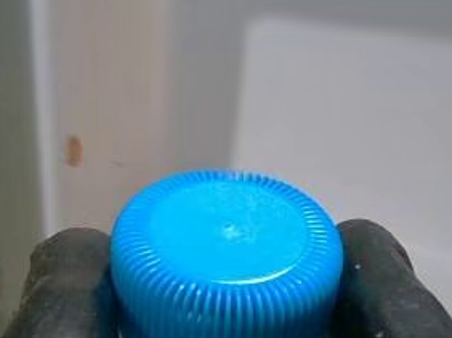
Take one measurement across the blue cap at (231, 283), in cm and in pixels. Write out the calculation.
Actual span ≈ 2.8 cm
Endpoints: (114, 283), (337, 283)
Span in the image = 337 − 114 = 223 px
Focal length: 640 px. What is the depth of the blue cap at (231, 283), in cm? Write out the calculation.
Depth = focal length × actual span / span in the image = 640 × 2.8 / 223 = 8.0 cm
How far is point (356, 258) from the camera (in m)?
0.08
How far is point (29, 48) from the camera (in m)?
0.28
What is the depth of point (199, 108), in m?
0.34
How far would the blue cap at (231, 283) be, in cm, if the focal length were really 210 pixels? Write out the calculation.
Depth = focal length × actual span / span in the image = 210 × 2.8 / 223 = 2.6 cm
